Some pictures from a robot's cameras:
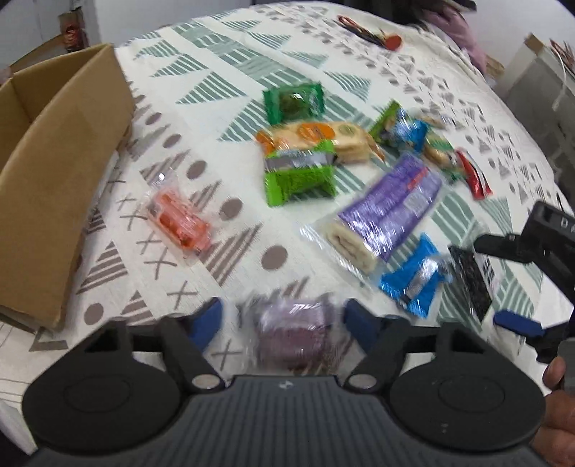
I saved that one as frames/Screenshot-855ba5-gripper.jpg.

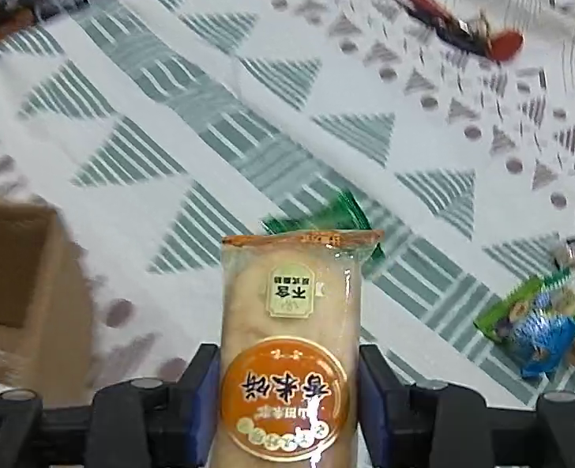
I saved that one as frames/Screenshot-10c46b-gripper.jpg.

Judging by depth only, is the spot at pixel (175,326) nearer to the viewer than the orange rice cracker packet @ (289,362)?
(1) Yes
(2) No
(2)
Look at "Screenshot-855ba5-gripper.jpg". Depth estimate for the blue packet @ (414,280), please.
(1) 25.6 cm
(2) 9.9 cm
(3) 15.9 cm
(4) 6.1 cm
(3)
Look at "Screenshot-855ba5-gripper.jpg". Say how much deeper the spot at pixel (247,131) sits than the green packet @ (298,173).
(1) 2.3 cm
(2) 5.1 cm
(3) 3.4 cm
(2)
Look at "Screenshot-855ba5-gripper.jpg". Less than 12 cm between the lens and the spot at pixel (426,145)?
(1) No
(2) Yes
(1)
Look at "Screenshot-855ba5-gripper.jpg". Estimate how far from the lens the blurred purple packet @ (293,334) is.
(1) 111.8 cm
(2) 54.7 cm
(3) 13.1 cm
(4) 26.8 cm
(3)
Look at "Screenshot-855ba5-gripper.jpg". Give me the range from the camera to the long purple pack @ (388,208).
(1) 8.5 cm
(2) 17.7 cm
(2)
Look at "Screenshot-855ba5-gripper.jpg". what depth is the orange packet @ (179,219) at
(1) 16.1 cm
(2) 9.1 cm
(1)
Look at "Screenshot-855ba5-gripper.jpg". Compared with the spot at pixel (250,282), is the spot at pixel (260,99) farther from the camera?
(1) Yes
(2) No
(1)
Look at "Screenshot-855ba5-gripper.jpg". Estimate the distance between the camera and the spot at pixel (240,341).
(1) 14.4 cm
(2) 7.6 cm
(1)
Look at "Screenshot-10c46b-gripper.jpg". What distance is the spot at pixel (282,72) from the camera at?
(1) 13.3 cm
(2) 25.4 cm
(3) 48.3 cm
(3)
